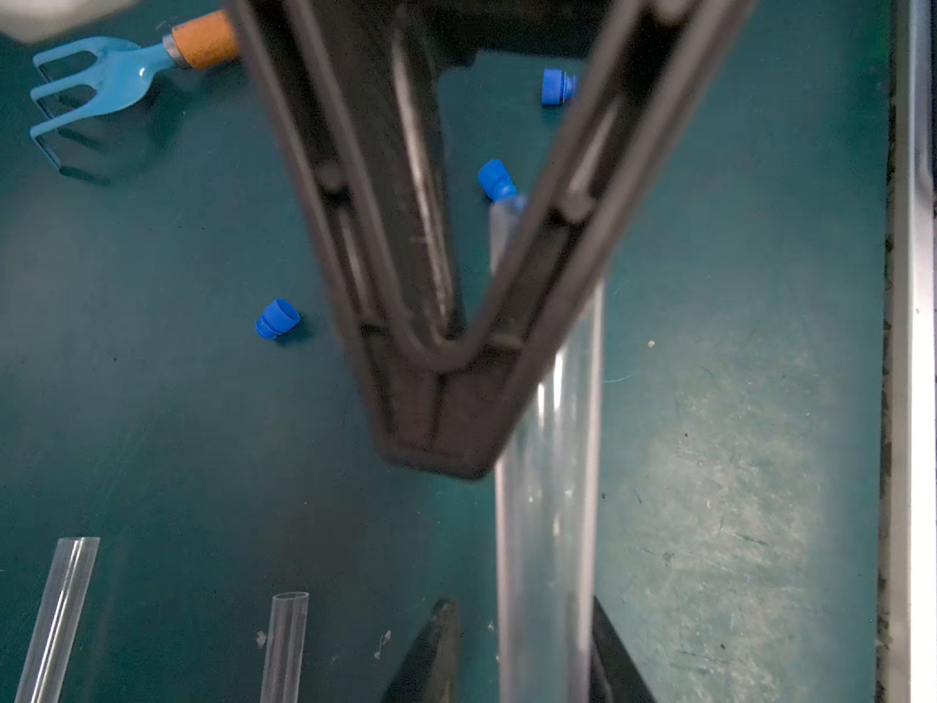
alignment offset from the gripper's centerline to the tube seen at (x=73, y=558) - Left by 22.6 centimeters; down by 7.7 centimeters.
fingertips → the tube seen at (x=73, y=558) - 25.1 centimeters.
